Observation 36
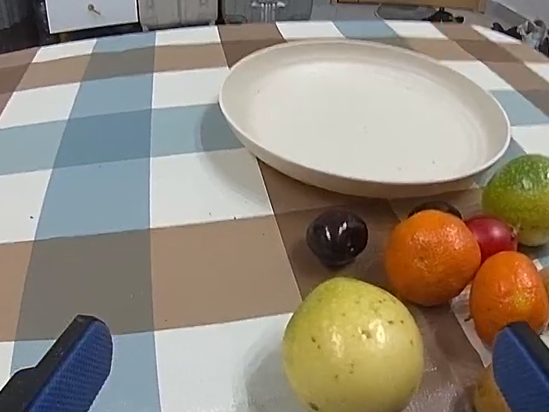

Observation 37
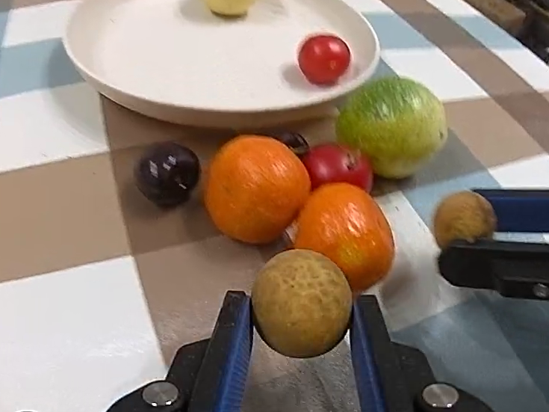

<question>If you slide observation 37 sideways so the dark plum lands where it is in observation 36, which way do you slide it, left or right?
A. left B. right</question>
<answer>B</answer>
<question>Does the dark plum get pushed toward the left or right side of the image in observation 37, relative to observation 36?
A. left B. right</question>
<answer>A</answer>
